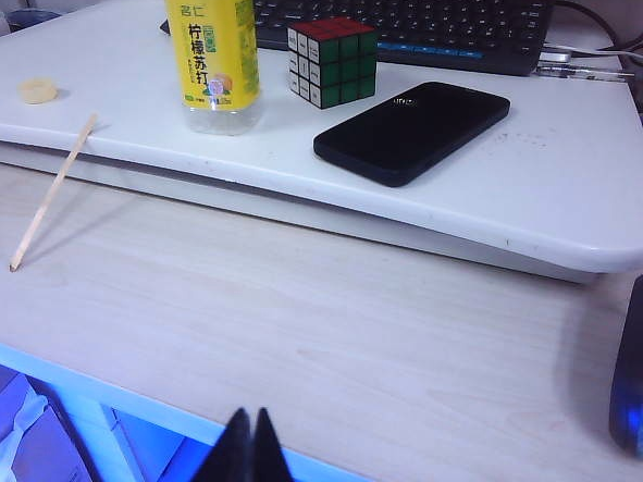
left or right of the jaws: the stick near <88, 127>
left
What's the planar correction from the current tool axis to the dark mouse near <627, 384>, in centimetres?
right 15.2 cm / down 9.6 cm
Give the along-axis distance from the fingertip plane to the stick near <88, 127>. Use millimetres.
approximately 325 mm
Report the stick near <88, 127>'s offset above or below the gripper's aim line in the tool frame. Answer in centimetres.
down 6.9 cm
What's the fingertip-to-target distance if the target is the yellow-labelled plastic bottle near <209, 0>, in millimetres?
approximately 308 mm
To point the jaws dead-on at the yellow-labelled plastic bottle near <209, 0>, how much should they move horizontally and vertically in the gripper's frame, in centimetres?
left 5.9 cm / up 3.2 cm
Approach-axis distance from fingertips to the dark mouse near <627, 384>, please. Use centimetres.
approximately 9.0 cm
